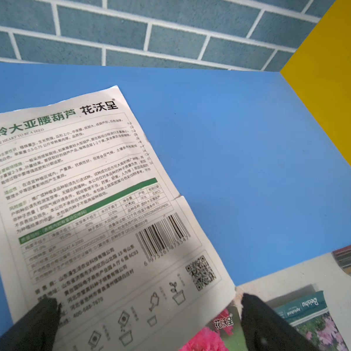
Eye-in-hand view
Please state the horizontal and vertical adjustment that aligns the gripper's axis with the white seed bag at (87, 198).
Left by 3.8 cm, then up by 2.8 cm
How far is the white seed bag at (87, 198) beyond where the jaws currently end, along the gripper axis?
4.4 cm
